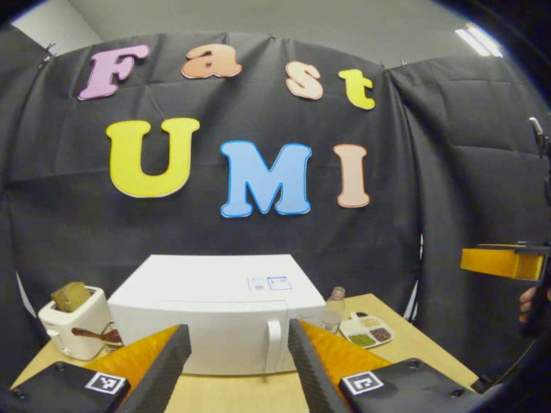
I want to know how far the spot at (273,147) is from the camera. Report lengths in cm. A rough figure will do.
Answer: That's 84cm.
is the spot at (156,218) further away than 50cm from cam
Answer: Yes.
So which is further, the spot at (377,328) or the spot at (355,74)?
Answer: That's the spot at (355,74).
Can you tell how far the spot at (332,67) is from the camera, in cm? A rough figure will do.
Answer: Looks like 91cm.
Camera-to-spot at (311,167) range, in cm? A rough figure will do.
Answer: Approximately 89cm.
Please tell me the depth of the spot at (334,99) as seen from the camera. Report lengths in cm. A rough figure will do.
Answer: The camera is 92cm from the spot at (334,99).
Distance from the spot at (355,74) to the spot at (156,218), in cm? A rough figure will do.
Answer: Roughly 122cm in a straight line.
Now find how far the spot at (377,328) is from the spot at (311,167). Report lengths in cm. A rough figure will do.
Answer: It's about 71cm.
